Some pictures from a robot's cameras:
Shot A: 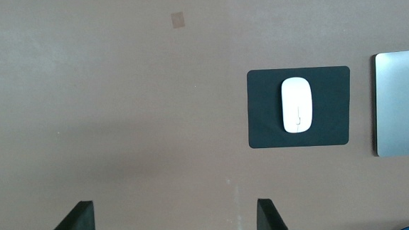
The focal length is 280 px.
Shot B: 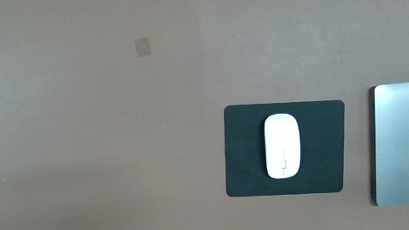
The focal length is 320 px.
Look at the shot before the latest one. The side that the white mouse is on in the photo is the right.
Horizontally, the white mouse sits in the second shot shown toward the right.
